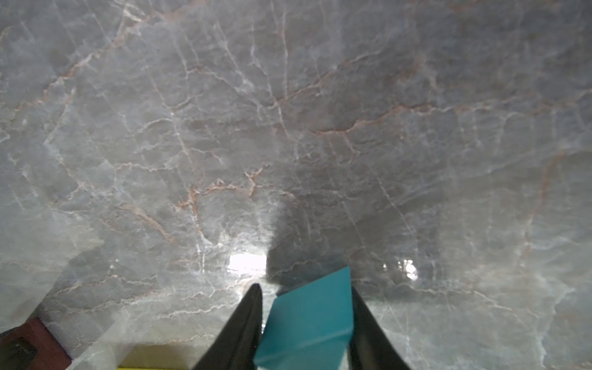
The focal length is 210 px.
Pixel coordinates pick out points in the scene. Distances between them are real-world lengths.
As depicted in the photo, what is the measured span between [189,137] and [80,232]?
0.295 ft

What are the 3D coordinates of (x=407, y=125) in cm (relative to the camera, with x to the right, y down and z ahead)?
(3.8, -1.8, 7.4)

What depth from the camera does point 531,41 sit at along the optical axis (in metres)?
0.062

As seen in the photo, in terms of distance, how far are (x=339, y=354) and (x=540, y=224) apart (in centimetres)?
8.5

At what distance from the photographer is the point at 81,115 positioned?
9.5 centimetres

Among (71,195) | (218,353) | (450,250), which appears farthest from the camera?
(71,195)

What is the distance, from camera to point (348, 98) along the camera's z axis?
75 millimetres

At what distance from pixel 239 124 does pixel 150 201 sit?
60mm

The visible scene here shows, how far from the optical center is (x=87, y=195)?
10.7 cm

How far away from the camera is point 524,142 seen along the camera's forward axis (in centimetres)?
6.9

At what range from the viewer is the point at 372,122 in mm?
75

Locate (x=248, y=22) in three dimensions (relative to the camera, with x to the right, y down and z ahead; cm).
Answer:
(-1.8, -5.2, 7.3)

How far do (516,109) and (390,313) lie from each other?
0.088 metres

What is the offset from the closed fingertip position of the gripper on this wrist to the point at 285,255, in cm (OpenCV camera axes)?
(-0.7, -1.8, 0.1)

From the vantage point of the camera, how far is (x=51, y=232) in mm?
118

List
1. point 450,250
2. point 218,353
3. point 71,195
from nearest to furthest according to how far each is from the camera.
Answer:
point 218,353, point 450,250, point 71,195

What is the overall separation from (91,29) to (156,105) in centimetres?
3.6

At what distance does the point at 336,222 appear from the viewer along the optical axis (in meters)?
0.088

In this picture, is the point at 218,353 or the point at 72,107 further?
the point at 72,107

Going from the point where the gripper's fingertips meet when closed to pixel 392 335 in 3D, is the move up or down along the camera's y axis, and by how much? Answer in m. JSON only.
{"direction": "down", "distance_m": 0.018}

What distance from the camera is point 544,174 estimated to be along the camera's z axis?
0.071 meters

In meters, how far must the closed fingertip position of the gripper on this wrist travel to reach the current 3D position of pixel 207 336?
0.067

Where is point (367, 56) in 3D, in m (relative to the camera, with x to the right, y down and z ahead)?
(0.023, -0.039, 0.070)

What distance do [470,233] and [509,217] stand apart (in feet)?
0.044

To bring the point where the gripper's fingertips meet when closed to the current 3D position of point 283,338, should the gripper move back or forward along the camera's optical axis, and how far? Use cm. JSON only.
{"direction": "back", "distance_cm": 1.8}

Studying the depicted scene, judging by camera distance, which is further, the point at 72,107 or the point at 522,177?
the point at 72,107

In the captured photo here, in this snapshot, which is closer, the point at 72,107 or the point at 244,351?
the point at 244,351
